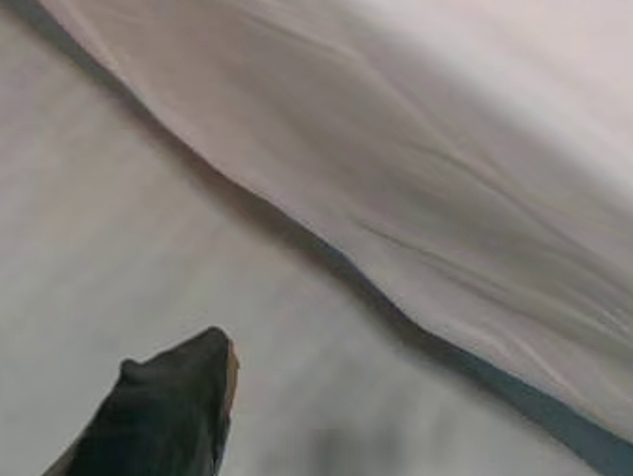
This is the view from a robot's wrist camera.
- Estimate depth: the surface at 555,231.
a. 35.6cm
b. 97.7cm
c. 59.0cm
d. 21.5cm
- a. 35.6cm
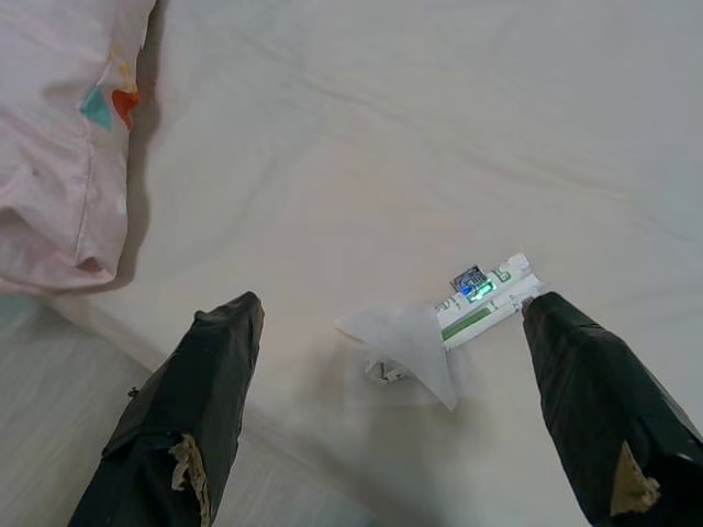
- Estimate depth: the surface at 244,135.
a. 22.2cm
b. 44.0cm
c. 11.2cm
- b. 44.0cm
